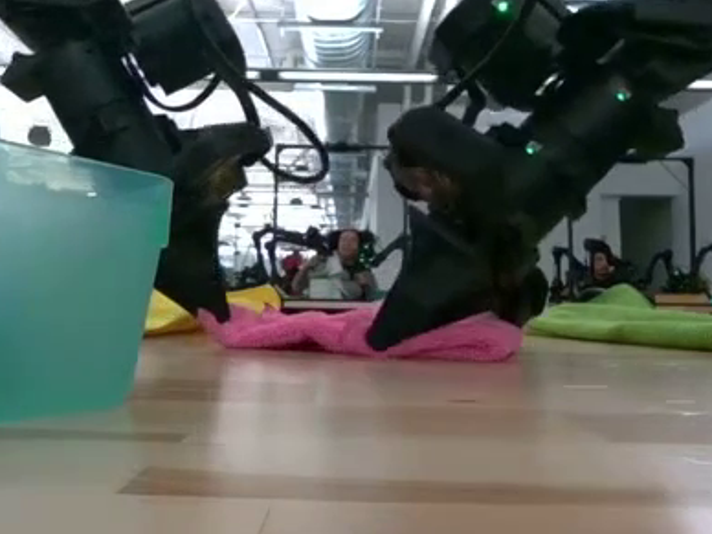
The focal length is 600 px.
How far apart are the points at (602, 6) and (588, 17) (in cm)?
1.2
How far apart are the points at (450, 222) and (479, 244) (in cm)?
2.0
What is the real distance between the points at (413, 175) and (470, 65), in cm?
7.4
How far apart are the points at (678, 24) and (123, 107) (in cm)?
32.9
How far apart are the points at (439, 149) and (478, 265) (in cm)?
6.8
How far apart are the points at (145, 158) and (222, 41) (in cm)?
9.6
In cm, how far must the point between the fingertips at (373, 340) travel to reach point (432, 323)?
3.5
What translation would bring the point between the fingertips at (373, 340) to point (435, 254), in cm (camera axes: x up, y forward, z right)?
4.9, -0.4, 3.5
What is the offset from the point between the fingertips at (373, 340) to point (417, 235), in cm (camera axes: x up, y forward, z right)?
6.0, -0.4, 2.5
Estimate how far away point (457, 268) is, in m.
0.319
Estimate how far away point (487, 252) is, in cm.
32.0
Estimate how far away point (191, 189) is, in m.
0.375
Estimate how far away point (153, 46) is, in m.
0.388
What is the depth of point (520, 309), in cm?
37.7
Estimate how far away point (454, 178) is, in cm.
26.3
